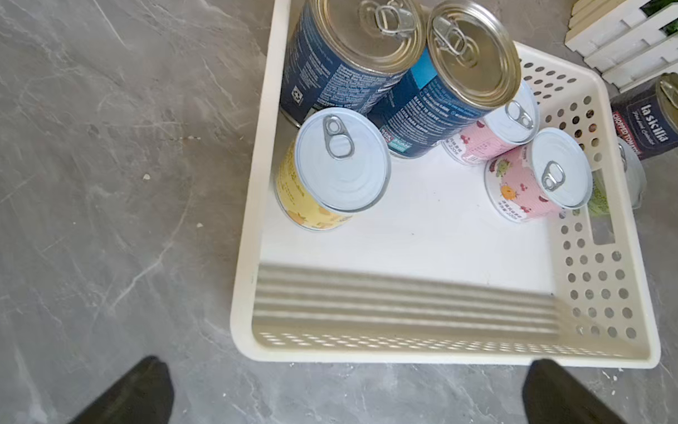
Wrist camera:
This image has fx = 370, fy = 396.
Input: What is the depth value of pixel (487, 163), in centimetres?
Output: 39.3 centimetres.
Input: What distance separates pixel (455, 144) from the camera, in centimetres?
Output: 36.8 centimetres.
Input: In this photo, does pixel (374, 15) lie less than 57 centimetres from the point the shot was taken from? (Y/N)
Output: Y.
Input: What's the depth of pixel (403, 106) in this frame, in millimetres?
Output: 295 millimetres.
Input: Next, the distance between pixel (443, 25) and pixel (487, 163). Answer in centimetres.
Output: 17.4 centimetres.
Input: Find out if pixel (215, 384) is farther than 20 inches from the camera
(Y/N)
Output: N.
